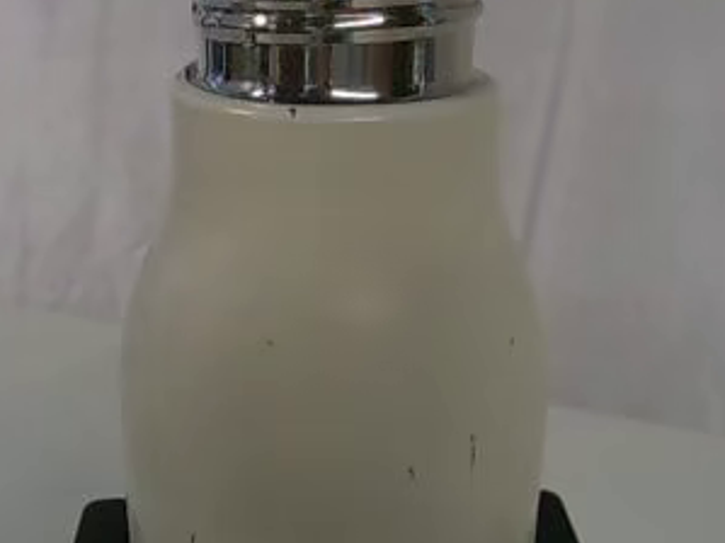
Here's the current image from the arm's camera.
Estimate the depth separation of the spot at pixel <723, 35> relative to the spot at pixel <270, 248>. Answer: 320 mm.
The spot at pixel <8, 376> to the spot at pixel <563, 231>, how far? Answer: 295 mm.
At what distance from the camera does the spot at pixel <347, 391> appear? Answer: 123 mm.
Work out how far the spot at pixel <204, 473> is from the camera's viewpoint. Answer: 130 mm.
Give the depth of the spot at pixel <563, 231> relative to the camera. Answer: 496 mm.
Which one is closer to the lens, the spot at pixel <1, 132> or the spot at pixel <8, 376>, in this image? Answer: The spot at pixel <8, 376>.
